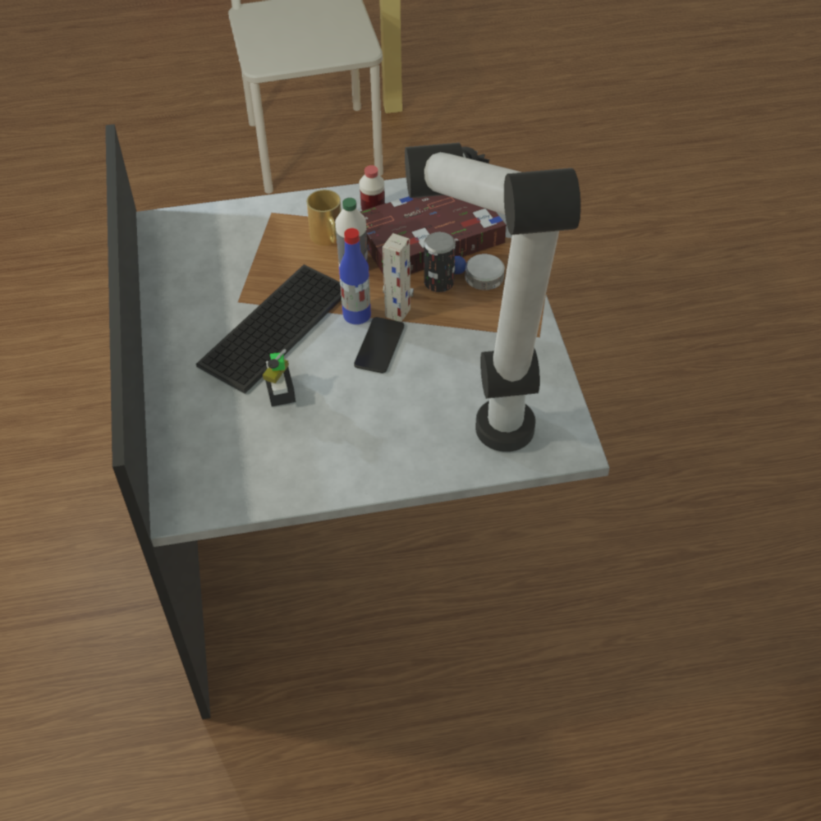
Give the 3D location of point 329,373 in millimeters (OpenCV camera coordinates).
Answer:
(-165, -75, 2335)

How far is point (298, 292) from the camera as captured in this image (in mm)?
2461

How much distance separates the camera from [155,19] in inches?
178.33

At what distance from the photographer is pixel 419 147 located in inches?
78.54

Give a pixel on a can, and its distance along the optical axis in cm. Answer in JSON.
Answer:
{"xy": [484, 272], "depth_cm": 246.9}

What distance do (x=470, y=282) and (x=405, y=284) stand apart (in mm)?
183

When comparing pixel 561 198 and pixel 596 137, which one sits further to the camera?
pixel 596 137

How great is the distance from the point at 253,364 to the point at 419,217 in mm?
530

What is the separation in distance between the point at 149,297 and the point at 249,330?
25.8cm

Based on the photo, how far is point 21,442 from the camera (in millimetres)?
3178

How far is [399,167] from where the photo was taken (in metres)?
3.924

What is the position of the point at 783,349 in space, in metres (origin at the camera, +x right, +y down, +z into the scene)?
(1.102, -0.181, 3.369)

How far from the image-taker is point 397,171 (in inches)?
153.92

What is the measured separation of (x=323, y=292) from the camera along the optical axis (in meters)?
2.460

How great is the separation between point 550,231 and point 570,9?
320.1 centimetres

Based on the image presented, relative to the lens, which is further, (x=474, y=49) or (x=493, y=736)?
(x=474, y=49)

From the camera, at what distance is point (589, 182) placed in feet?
12.672

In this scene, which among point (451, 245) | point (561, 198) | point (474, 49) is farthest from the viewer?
point (474, 49)

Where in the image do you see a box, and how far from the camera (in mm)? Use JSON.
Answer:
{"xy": [396, 277], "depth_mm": 2326}
